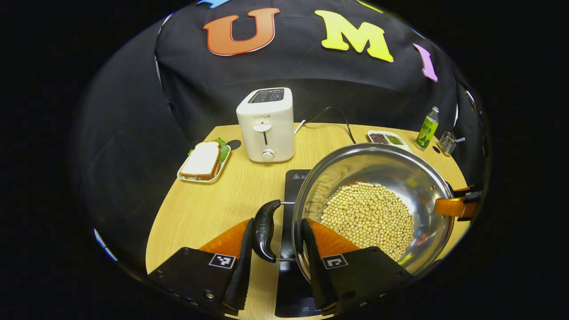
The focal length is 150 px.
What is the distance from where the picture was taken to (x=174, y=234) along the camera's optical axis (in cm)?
20.3

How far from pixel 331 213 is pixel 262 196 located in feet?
0.499

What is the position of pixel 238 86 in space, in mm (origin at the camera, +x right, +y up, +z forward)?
(-172, 328, 447)

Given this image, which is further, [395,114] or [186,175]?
[395,114]

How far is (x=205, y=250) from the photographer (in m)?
0.071

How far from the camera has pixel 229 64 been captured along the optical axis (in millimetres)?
373

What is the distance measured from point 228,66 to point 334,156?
51.9cm

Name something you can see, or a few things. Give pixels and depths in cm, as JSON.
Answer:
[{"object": "plate", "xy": [220, 171], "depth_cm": 32.1}, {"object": "steel pot", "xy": [400, 173], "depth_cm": 18.9}, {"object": "white toaster", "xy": [266, 124], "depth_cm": 27.1}, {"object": "black induction cooktop", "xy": [297, 178], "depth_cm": 26.4}]

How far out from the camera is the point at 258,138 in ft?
0.969

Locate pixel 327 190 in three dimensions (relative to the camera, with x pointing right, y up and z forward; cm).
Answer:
(6.3, -4.4, 19.3)

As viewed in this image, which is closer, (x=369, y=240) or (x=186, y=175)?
(x=369, y=240)

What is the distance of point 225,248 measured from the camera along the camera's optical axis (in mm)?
79

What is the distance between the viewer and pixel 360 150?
18.7cm

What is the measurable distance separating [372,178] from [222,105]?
0.583 meters

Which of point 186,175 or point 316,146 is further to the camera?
point 316,146

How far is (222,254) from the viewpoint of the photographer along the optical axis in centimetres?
7.1

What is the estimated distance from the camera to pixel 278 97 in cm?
30.0

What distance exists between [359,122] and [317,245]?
0.620 meters
